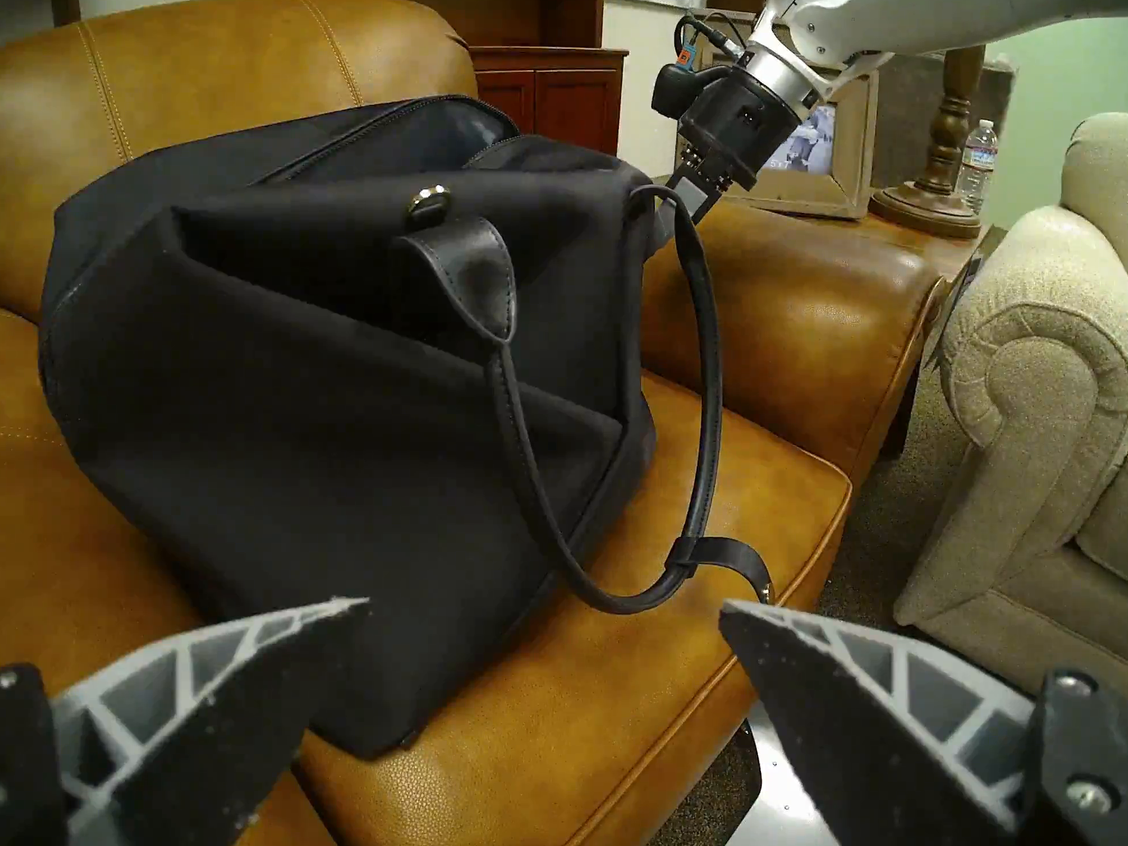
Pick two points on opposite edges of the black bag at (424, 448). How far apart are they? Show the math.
Physical size ≈ 33.4 cm
Edge pixels: (293, 121), (504, 647)
Size in pixels = √((504 − 293)² + (647 − 121)²) = 567 px
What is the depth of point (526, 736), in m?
0.325
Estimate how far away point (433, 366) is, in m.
0.237
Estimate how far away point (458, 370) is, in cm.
24.3
